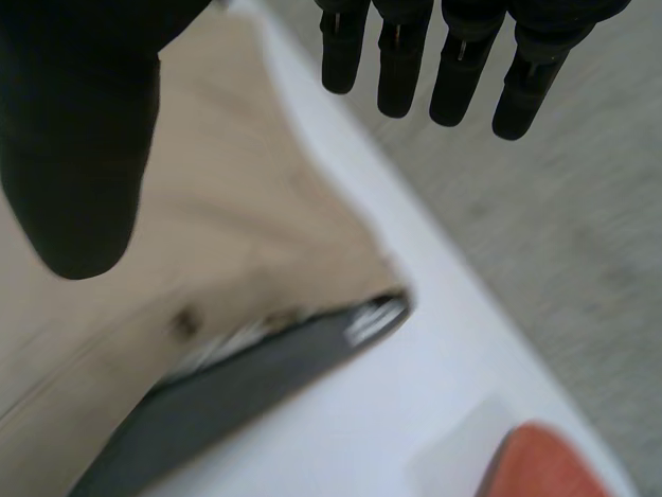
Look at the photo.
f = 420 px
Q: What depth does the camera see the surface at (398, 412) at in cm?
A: 35.5 cm
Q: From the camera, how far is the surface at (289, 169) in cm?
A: 48.5 cm
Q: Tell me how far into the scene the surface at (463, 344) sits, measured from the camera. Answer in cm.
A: 49.9 cm
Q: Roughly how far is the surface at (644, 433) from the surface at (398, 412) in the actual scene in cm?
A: 43.3 cm
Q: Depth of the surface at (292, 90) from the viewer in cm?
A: 64.0 cm
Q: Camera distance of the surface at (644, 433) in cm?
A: 56.2 cm
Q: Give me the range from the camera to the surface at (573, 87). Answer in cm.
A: 54.9 cm
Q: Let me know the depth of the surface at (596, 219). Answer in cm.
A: 55.6 cm
